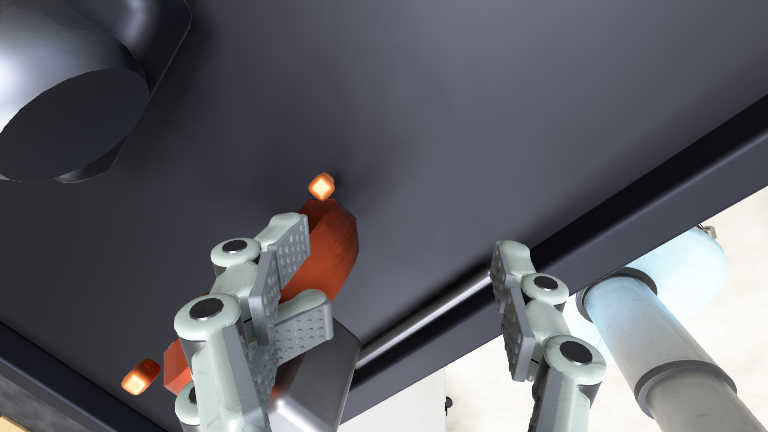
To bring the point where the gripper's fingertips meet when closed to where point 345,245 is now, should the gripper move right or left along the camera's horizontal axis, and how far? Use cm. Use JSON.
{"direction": "left", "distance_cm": 2.3}

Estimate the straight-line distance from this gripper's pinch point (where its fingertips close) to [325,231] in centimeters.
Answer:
3.6

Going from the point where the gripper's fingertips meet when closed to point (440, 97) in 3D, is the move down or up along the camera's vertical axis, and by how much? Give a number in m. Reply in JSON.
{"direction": "up", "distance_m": 0.093}

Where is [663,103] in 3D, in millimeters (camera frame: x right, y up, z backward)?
(158, 64, -193)

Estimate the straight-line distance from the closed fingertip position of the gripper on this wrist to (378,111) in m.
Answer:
0.115

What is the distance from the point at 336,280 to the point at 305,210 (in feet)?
0.125

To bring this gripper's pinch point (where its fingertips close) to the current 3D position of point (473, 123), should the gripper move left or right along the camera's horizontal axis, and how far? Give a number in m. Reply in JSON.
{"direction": "right", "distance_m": 0.051}

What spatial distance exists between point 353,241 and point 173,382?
9.5cm

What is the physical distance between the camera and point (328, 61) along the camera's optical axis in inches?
8.32

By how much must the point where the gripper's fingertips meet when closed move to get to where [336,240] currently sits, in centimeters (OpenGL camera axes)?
(-2.7, 0.9, -1.3)

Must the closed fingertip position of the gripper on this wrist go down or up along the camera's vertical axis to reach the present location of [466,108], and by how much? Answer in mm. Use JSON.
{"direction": "up", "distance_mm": 86}

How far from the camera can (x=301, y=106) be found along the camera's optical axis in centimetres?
22.6

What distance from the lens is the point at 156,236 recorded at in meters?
0.292

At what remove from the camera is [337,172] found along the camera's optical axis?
9.51 inches

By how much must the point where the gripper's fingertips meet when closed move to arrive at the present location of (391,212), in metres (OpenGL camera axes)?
(0.000, 0.023, -0.104)

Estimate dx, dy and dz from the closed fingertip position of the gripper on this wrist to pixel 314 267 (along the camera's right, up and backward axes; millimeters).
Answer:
(-35, -2, 1)

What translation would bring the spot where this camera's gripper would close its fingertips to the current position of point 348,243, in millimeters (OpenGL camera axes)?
(-22, 7, -19)

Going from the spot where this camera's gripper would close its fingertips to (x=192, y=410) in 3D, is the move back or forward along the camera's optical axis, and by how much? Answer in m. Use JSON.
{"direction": "back", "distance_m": 0.056}

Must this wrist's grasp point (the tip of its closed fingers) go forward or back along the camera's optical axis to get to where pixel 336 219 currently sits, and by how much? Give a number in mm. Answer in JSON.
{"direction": "forward", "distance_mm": 22}

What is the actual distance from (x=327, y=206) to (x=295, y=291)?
50mm
